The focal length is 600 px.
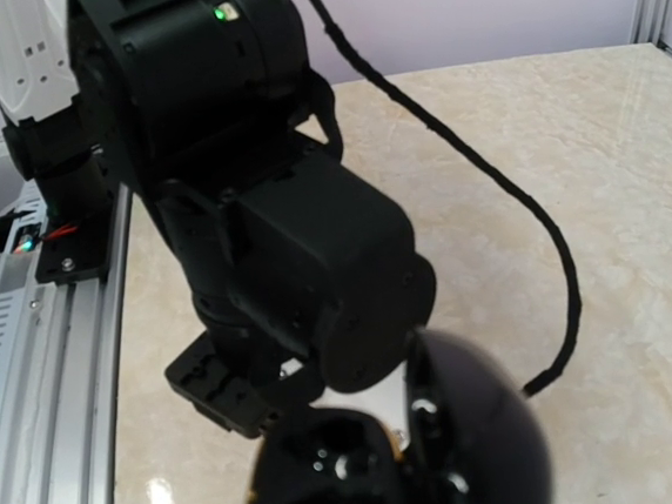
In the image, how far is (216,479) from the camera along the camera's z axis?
14.29 inches

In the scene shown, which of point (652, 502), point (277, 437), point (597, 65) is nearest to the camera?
point (277, 437)

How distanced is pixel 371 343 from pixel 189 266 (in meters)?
0.09

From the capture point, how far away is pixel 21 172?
0.50 metres

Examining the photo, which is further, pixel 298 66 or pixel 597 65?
pixel 597 65

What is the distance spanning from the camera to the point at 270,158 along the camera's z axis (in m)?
0.21

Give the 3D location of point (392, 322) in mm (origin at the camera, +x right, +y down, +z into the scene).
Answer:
(20, 25, 211)

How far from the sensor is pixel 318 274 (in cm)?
18.2

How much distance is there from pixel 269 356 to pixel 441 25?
2.052 ft

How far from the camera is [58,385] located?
42.7 cm

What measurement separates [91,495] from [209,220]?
0.24 m

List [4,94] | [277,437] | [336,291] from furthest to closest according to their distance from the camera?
[4,94] → [336,291] → [277,437]

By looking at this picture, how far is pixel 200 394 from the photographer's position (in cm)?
29.2

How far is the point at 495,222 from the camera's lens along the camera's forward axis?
51.9 centimetres

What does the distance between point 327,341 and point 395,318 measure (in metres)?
0.03

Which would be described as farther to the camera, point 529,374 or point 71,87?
point 71,87

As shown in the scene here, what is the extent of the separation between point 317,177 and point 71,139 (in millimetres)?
369

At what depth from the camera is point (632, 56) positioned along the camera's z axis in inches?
29.28

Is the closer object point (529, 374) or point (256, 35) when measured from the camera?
point (256, 35)

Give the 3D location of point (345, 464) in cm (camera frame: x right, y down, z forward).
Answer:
(0.2, 3.2, 8.7)

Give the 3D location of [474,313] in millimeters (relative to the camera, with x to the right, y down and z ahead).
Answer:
(104, 46, 447)

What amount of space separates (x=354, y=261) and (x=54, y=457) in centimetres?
31.5

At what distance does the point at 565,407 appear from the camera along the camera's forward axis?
38.0 centimetres
